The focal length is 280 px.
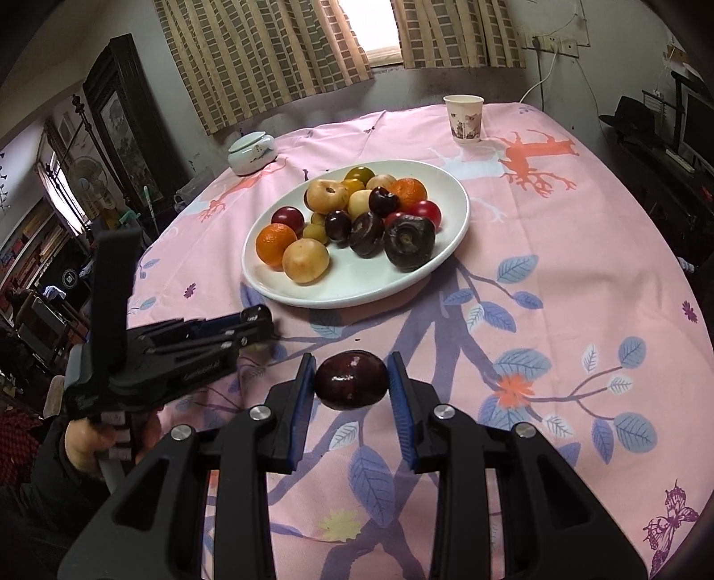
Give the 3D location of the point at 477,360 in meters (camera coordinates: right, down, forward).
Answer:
(0.087, 0.048, 0.175)

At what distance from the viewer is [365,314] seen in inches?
9.08

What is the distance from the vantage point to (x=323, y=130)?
0.671 metres

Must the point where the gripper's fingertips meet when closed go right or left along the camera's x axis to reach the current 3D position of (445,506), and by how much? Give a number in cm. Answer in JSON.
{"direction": "right", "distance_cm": 1.9}

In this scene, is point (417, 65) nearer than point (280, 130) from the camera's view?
Yes

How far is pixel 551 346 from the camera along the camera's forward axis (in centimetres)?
15.7

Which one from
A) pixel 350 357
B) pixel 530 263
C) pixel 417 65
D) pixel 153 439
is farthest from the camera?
pixel 417 65

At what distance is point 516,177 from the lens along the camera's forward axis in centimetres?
29.3

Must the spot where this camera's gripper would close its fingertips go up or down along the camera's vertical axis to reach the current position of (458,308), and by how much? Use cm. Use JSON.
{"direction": "up", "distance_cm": 2.3}

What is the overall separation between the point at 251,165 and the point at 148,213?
57.59 inches

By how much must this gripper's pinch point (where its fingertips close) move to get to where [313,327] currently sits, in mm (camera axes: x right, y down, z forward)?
(-37, -5, 109)

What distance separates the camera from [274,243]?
272 millimetres

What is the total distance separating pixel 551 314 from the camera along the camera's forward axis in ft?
0.569

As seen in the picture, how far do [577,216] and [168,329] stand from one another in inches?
16.32

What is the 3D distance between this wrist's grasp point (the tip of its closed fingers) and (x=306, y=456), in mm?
90

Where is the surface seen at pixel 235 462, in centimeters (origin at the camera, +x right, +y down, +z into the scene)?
(-3.0, 4.3, 5.5)

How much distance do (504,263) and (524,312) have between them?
2.02 inches

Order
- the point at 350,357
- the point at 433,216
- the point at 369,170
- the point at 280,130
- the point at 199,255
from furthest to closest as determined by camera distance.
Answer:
the point at 280,130
the point at 199,255
the point at 369,170
the point at 433,216
the point at 350,357

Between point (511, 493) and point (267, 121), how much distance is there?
1.512 m

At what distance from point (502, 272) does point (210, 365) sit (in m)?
0.233

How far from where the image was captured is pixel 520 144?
34.6 cm

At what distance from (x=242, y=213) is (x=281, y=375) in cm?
35.0

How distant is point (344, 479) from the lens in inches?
5.75

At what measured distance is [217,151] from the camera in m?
1.325

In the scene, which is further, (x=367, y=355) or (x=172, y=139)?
(x=172, y=139)

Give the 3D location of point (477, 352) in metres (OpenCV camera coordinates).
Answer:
(0.089, 0.044, 0.179)

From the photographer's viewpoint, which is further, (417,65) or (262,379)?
(417,65)
